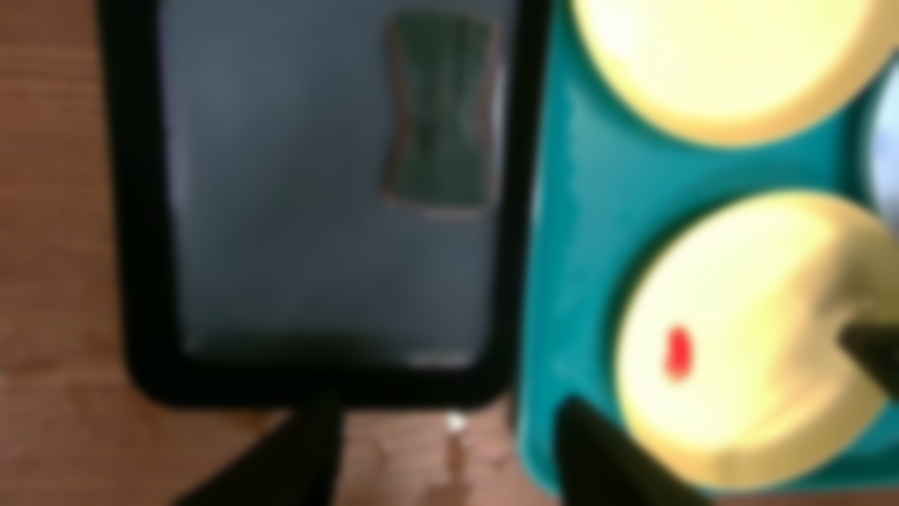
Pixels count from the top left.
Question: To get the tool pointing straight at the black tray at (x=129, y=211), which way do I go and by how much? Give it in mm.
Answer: 143mm to the left, 0mm up

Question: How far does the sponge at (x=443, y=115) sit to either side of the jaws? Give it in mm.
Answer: 3mm to the left

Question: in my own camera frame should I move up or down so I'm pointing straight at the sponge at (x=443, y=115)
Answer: Up

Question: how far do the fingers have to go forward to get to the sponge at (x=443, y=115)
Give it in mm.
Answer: 151mm

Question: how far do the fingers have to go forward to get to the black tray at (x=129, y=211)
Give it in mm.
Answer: 119mm

